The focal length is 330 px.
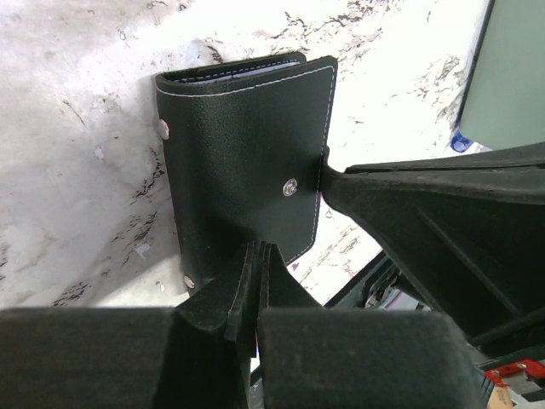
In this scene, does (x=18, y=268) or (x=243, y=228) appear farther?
(x=243, y=228)

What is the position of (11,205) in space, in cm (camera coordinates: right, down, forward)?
(-7.4, -0.1, 9.3)

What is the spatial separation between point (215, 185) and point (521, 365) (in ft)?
0.387

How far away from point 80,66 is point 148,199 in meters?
0.051

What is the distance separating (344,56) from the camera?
175mm

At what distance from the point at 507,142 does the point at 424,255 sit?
309mm

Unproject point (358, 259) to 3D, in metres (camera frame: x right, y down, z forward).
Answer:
(0.087, 0.053, 0.350)

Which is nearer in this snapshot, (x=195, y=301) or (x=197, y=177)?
(x=195, y=301)

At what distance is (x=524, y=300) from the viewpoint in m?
0.110

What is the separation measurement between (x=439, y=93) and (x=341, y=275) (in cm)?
19.7

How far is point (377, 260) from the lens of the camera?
0.400 metres

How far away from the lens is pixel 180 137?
4.18 inches

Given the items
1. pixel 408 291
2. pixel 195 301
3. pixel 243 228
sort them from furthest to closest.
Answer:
pixel 408 291, pixel 243 228, pixel 195 301

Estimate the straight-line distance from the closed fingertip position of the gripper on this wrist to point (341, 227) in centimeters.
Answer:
14.1

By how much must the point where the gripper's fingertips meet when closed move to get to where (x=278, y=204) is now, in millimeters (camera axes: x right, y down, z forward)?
(8, -21, 1)

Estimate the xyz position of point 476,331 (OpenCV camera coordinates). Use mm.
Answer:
(75, 46, 123)

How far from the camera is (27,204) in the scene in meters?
0.095

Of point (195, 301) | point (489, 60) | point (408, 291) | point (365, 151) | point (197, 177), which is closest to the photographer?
point (195, 301)

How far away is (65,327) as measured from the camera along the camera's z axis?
0.107 ft

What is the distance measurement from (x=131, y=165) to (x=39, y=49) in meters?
0.041

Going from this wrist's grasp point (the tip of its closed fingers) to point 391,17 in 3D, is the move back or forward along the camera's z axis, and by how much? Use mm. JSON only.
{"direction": "forward", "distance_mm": 43}

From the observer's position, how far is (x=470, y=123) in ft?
1.252

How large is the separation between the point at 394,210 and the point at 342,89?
8.9cm

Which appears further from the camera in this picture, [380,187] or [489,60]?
[489,60]

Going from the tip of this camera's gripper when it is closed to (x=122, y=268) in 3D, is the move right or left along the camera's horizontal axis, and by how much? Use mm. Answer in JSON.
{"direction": "left", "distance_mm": 53}

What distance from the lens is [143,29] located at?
9.7 cm

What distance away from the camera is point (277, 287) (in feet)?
0.303
